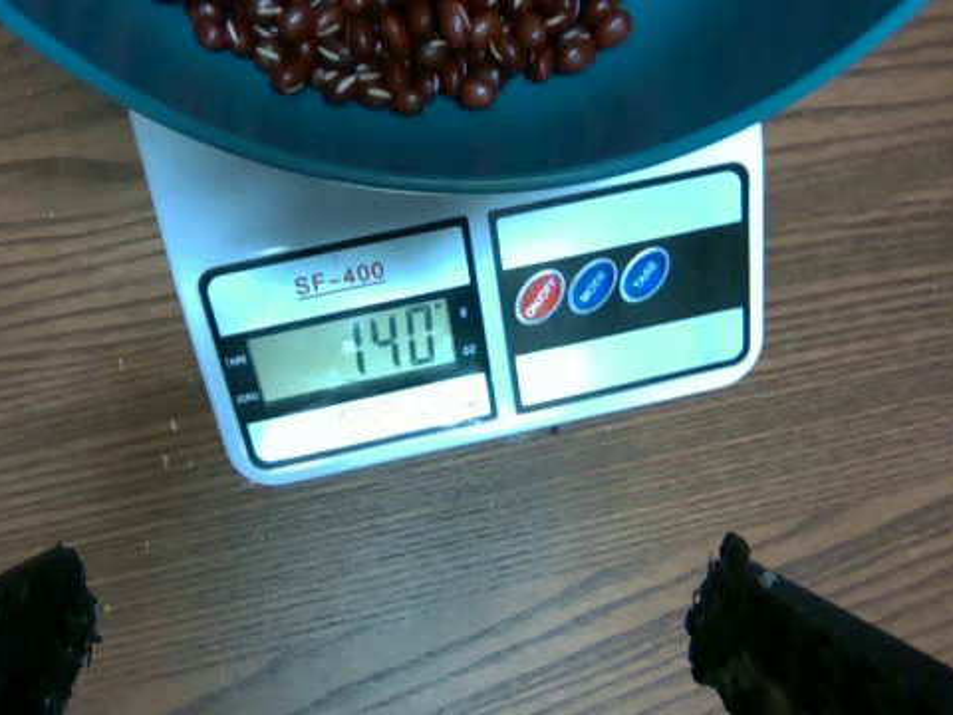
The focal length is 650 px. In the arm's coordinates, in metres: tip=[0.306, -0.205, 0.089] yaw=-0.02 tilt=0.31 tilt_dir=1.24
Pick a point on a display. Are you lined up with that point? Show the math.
Display: at (386, 344)
Where the gripper would land: (376, 431)
Offset right in the image ≈ 0.002 m
Offset up in the image ≈ 0.025 m
Image right, in the arm's axes = (cos(yaw), sin(yaw)) = (cos(-0.02), sin(-0.02)) = (1.000, -0.020)
Image up, in the arm's axes = (-sin(yaw), cos(yaw)) = (0.020, 1.000)
Move = offset right × image right + offset up × image up = 0.002 × (1.000, -0.020) + 0.025 × (0.020, 1.000) = (0.003, 0.025) m
Target = tip + move = (0.306, -0.205) + (0.003, 0.025) = (0.309, -0.180) m
Length of the move = √(0.003² + 0.025²) = 0.025 m
Lined up (within 0.02 m)? 0.025 ≥ 0.02, so no
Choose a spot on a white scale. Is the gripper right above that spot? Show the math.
White scale: at (419, 324)
Where the gripper would land: (376, 431)
Offset right in the image ≈ 0.011 m
Offset up in the image ≈ 0.030 m
Image right, in the arm's axes = (cos(yaw), sin(yaw)) = (cos(-0.02), sin(-0.02)) = (1.000, -0.020)
Image up, in the arm's axes = (-sin(yaw), cos(yaw)) = (0.020, 1.000)
Move = offset right × image right + offset up × image up = 0.011 × (1.000, -0.020) + 0.030 × (0.020, 1.000) = (0.012, 0.030) m
Target = tip + move = (0.306, -0.205) + (0.012, 0.030) = (0.318, -0.175) m
Length of the move = √(0.012² + 0.030²) = 0.032 m
Lined up (within 0.02 m)? 0.032 ≥ 0.02, so no
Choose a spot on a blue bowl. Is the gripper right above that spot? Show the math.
Blue bowl: at (719, 60)
Where the gripper would land: (376, 431)
Offset right in the image ≈ 0.052 m
Offset up in the image ≈ 0.080 m
Image right, in the arm's axes = (cos(yaw), sin(yaw)) = (cos(-0.02), sin(-0.02)) = (1.000, -0.020)
Image up, in the arm's axes = (-sin(yaw), cos(yaw)) = (0.020, 1.000)
Move = offset right × image right + offset up × image up = 0.052 × (1.000, -0.020) + 0.080 × (0.020, 1.000) = (0.054, 0.079) m
Target = tip + move = (0.306, -0.205) + (0.054, 0.079) = (0.360, -0.126) m
Length of the move = √(0.054² + 0.079²) = 0.096 m
Lined up (within 0.02 m)? 0.096 ≥ 0.02, so no
